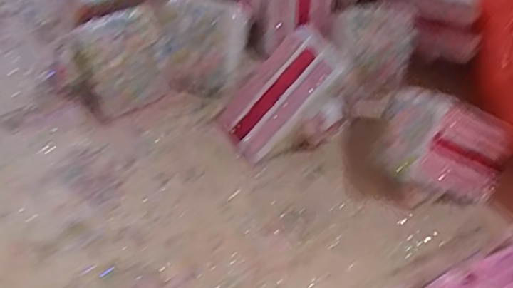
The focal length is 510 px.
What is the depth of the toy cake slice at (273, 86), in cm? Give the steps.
Opposite edges: (326, 40), (235, 145)
True size: about 9.4 cm
Size in pixels = sqrt((326 - 235)^2 + (145 - 40)^2) = 139 px
Distance = focal length * true size / size in pixels = 510 * 9.4 / 139 = 34.5 cm
